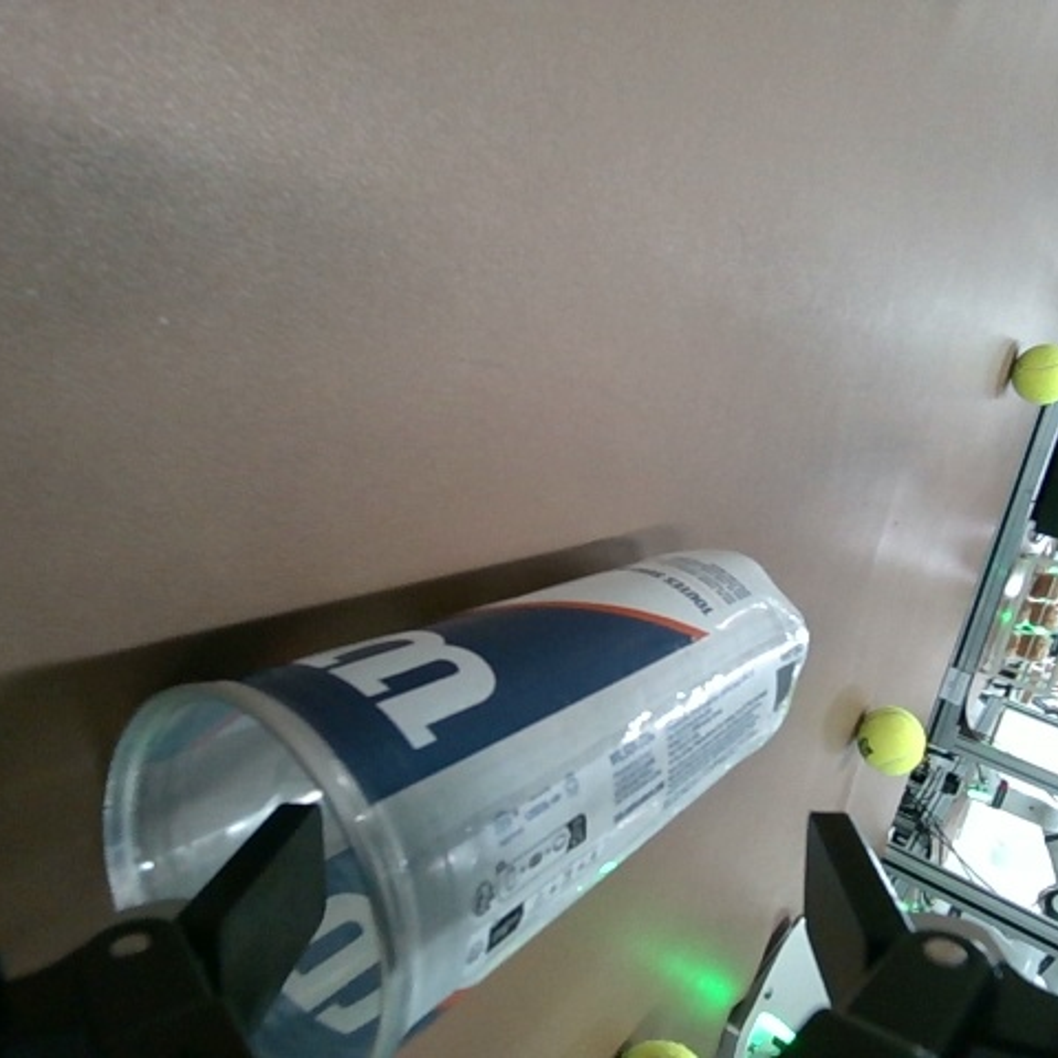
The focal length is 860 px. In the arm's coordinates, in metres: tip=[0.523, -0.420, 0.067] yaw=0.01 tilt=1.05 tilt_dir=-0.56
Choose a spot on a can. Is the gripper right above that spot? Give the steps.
Can: at (501, 772)
Going straight down, the gripper lands at: (542, 847)
Offset right in the picture ~ -0.001 m
Offset up in the picture ~ 0.016 m
Picture right, in the arm's axes = (cos(yaw), sin(yaw)) = (cos(0.01), sin(0.01)) = (1.000, 0.010)
Picture up, in the arm's axes = (-sin(yaw), cos(yaw)) = (-0.010, 1.000)
Move = offset right * picture right + offset up * picture up = -0.001 * (1.000, 0.010) + 0.016 * (-0.010, 1.000) = (-0.001, 0.016) m
New position = tip + move = (0.523, -0.420) + (-0.001, 0.016) = (0.522, -0.404) m
Distance to move = sqrt((-0.001)**2 + 0.016**2) = 0.016 m
Lined up (within 0.02 m)? 0.016 < 0.02, so yes
